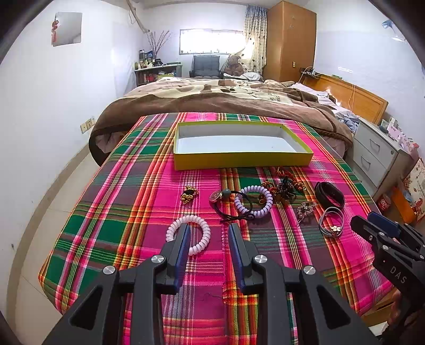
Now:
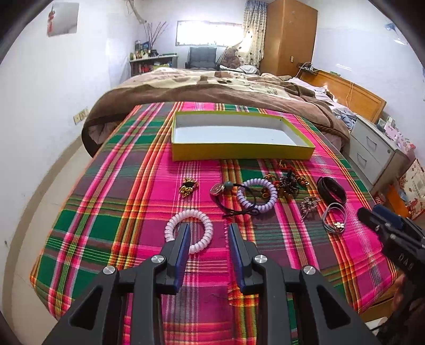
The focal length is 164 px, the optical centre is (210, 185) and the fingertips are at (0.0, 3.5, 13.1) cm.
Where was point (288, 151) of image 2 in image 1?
[286, 158]
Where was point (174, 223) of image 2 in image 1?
[175, 227]
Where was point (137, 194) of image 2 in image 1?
[141, 201]
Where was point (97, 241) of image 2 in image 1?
[104, 243]
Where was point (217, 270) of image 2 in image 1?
[213, 271]
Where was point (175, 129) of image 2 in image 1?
[177, 139]
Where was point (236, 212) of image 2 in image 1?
[233, 217]
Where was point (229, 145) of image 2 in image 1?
[229, 154]
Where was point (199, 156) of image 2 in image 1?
[200, 165]
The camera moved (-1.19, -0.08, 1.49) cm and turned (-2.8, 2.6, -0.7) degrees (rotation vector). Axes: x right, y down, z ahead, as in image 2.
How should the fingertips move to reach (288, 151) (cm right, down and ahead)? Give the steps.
Match in image 1: (286, 158)
Lens distortion: too large to triangulate
Depth ~ 27.4 cm
Right of the camera ~ 14.4 cm
Down from the camera ~ -6.4 cm
Offset = (right, down, depth) - fingertips = (14.4, -6.4, 27.4) - (0.0, 3.5, 13.1) = (14.4, -9.9, 14.3) cm
Between the fingers? no
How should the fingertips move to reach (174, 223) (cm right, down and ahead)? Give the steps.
Match in image 1: (175, 227)
Lens distortion: small
With the camera's turn undone = (175, 227) rotated by (2.8, -2.6, 0.7) degrees = (167, 218)
Disparity in x = 167 - 174 = -7 px, too small to triangulate
Depth ~ 17.6 cm
Right of the camera ~ -4.0 cm
Down from the camera ~ 4.2 cm
Offset = (right, down, depth) - fingertips = (-4.0, 4.2, 17.6) - (0.0, 3.5, 13.1) = (-4.0, 0.7, 4.5) cm
Between the fingers? no
